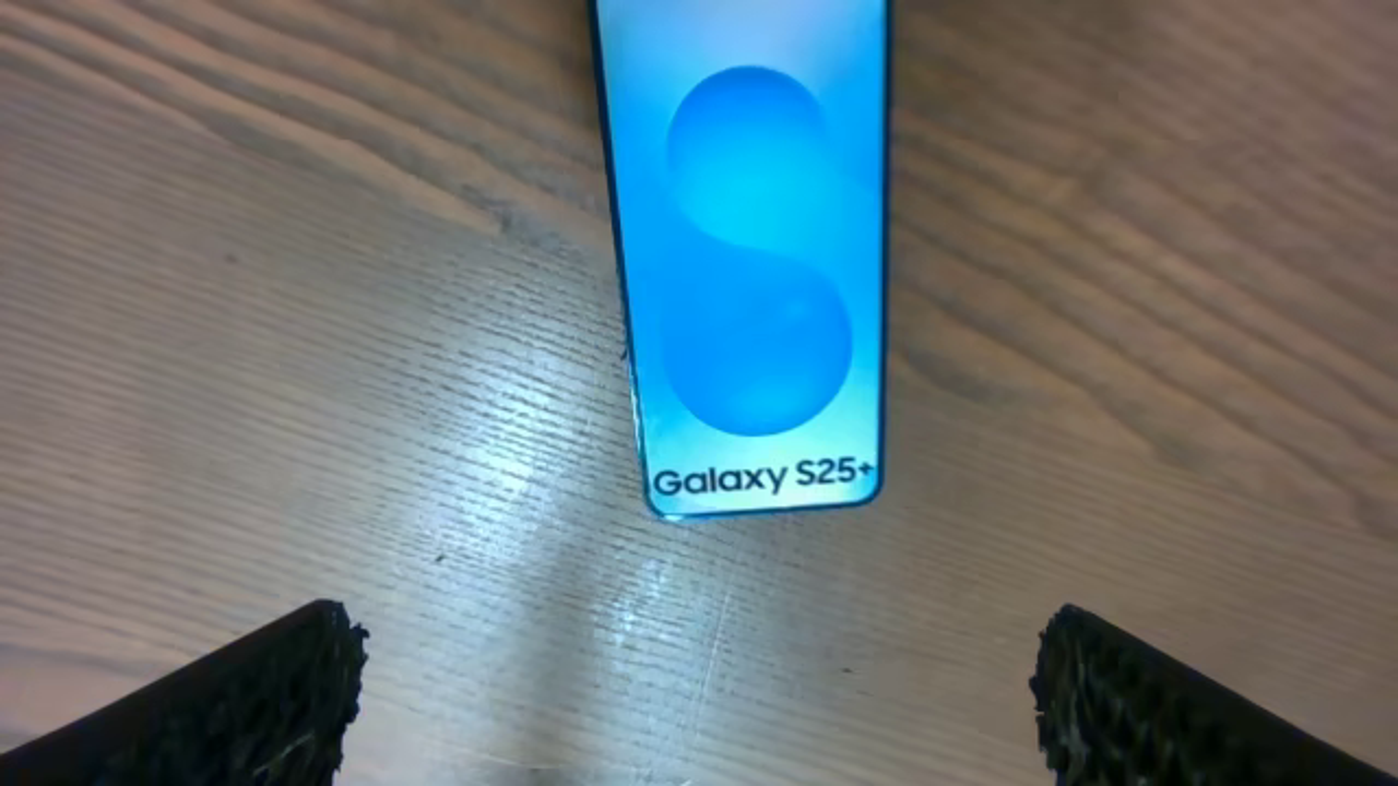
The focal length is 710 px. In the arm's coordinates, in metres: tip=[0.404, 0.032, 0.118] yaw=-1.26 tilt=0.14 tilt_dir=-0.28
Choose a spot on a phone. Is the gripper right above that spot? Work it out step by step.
Phone: at (743, 241)
Going straight down, the gripper lands at: (668, 374)
Gap right in the picture: about 0.021 m
Gap up in the picture: about 0.038 m
Picture right, in the arm's axes = (cos(yaw), sin(yaw)) = (cos(-1.26), sin(-1.26)) = (0.306, -0.952)
Picture up, in the arm's axes = (-sin(yaw), cos(yaw)) = (0.952, 0.306)
Move = gap right * picture right + gap up * picture up = 0.021 * (0.306, -0.952) + 0.038 * (0.952, 0.306) = (0.043, -0.008) m
New position = tip + move = (0.404, 0.032) + (0.043, -0.008) = (0.447, 0.024) m
Distance to move = sqrt(0.043^2 + (-0.008)^2) = 0.044 m
Lined up (within 0.02 m)? 0.044 >= 0.02, so no
